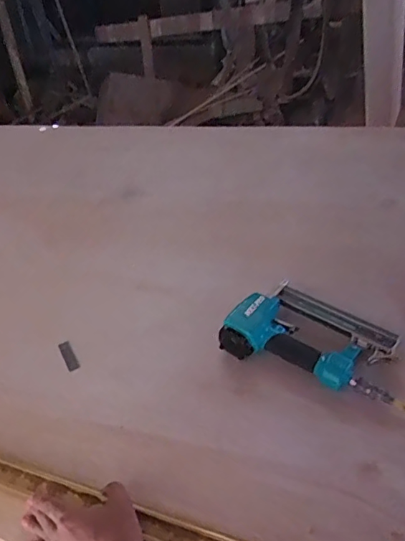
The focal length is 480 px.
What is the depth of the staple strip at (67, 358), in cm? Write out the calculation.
Opposite edges: (62, 342), (75, 370)
Real size ≈ 5.4 cm
Size in the image = √((75 - 62)² + (370 - 342)²) = 31 px
Depth = focal length × real size / size in the image = 480 × 5.4 / 31 = 83.6 cm
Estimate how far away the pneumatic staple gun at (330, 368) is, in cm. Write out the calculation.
Opposite edges: (249, 295), (390, 360)
Real size ≈ 24.7 cm
Size in the image = √((390 - 249)² + (360 - 295)²) = 155 px
Depth = focal length × real size / size in the image = 480 × 24.7 / 155 = 76.5 cm
